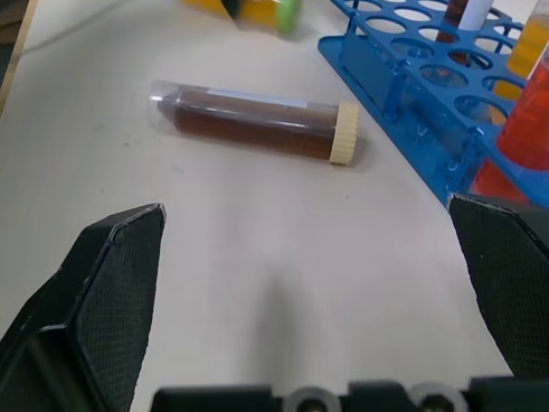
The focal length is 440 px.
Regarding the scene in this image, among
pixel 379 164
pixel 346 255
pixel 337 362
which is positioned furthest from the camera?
pixel 379 164

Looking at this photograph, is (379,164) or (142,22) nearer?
(379,164)

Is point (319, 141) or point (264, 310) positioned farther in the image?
point (319, 141)

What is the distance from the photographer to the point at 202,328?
16.4 cm

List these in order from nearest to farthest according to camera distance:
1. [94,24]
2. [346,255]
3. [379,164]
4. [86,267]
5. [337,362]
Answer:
[86,267] → [337,362] → [346,255] → [379,164] → [94,24]

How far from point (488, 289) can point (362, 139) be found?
0.19 metres

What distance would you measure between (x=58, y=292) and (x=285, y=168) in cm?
18.5

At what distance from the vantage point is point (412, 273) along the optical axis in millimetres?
197

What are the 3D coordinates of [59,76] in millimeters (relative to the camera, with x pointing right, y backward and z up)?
(-138, -281, 83)

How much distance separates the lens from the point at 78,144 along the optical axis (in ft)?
0.77

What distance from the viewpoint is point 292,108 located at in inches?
9.15

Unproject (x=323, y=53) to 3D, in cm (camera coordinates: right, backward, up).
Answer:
(3.7, -33.7, 11.6)

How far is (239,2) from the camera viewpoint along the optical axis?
0.34 meters

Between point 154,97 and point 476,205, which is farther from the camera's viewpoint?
point 154,97

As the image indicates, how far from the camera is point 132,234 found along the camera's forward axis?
81 millimetres

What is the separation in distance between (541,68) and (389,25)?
18.1cm

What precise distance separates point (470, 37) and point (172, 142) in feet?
0.68

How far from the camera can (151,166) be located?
9.04 inches

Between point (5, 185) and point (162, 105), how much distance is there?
87 millimetres

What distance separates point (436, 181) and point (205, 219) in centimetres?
12.7

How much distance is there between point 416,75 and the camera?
24.4 centimetres

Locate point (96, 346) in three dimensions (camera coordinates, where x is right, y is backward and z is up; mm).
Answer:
(-26, -65, -21)

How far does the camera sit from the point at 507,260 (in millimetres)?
80
